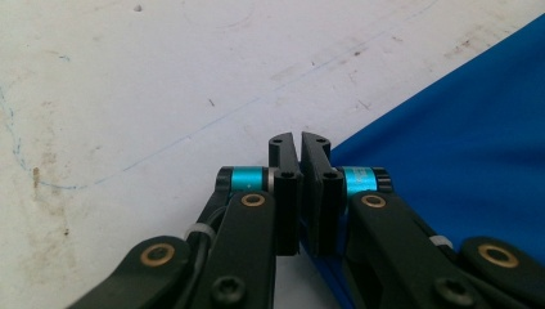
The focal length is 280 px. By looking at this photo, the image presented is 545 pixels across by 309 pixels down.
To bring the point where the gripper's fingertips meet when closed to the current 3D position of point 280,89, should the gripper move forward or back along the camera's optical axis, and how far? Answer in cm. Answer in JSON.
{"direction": "forward", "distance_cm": 4.6}

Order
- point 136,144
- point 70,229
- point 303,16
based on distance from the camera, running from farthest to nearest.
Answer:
1. point 303,16
2. point 136,144
3. point 70,229

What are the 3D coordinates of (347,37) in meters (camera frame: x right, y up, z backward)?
(0.049, 0.076, -0.180)

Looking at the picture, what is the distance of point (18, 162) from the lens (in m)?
0.131

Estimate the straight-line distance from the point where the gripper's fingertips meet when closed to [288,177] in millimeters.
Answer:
27

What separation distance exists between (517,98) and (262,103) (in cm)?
14.1

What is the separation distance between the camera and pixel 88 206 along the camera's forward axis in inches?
4.77

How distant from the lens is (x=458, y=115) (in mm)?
148

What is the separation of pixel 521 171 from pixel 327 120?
9.3 centimetres

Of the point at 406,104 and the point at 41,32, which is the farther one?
the point at 41,32

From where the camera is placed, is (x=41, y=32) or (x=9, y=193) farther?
(x=41, y=32)

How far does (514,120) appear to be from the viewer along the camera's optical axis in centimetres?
14.6

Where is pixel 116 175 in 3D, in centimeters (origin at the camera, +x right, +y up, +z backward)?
(-7.3, -1.0, -12.9)

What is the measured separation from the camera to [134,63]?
165 mm

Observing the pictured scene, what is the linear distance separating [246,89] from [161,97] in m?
0.047

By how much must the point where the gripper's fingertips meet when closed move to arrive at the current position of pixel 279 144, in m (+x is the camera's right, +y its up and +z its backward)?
(-0.007, 0.006, 0.008)

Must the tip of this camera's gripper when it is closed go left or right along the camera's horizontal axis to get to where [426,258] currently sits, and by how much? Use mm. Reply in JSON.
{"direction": "right", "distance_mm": 20}

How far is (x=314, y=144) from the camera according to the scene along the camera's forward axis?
3.97 inches

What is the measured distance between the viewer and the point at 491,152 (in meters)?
0.134

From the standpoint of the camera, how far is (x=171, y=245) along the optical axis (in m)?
0.061

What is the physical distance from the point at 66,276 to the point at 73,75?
0.366 feet

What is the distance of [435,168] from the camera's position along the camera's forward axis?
0.411ft

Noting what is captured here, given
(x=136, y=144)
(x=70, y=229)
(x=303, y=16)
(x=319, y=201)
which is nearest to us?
(x=319, y=201)

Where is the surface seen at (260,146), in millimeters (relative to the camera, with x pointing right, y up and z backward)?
(-6, 4, -138)

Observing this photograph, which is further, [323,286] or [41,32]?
[41,32]

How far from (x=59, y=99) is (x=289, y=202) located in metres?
0.144

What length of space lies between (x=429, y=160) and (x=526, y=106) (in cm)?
7.2
